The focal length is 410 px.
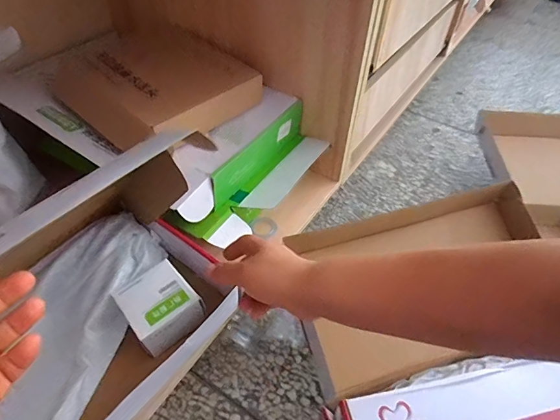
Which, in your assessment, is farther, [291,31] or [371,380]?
[291,31]

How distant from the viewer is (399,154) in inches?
42.11

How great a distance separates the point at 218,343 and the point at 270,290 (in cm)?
37.0

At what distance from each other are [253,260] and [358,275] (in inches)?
4.12

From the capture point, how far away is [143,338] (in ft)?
1.387

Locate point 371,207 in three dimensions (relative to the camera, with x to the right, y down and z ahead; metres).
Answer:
(0.208, -0.007, 0.931)

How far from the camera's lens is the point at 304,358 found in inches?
26.40

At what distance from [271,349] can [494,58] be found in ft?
4.572

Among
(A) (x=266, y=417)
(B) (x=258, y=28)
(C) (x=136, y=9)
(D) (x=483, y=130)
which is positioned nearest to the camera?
(A) (x=266, y=417)

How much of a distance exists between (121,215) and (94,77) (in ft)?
0.768

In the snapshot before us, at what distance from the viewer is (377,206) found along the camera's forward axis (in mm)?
933

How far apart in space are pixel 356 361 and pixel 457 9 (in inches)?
37.95

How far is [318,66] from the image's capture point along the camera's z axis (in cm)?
64.9

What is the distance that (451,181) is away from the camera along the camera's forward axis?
3.301 ft

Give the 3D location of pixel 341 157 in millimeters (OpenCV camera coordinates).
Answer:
(111, -95, 729)

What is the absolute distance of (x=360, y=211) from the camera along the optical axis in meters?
0.920

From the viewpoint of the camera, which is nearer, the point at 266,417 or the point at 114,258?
the point at 114,258

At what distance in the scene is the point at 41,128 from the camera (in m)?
0.597

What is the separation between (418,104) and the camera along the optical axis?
1.255 meters

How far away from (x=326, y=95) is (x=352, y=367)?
420 millimetres

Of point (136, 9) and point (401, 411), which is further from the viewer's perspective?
point (136, 9)

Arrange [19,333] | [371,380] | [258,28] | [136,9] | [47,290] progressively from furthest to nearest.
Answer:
[136,9]
[258,28]
[371,380]
[47,290]
[19,333]

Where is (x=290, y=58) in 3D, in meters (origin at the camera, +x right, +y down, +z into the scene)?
(0.017, -0.249, 0.671)
